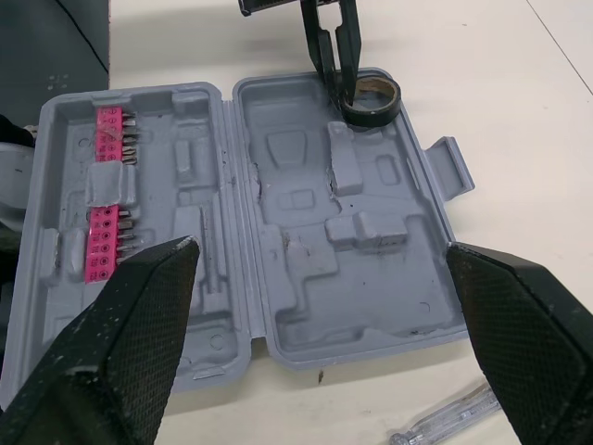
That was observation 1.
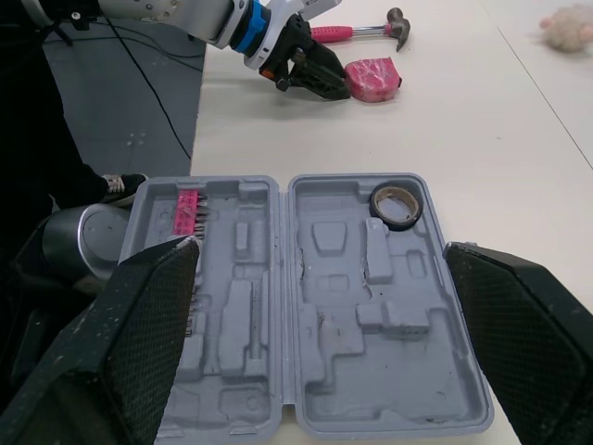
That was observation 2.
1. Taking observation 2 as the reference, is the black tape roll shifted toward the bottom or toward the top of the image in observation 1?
toward the top
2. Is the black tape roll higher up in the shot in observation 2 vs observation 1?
no
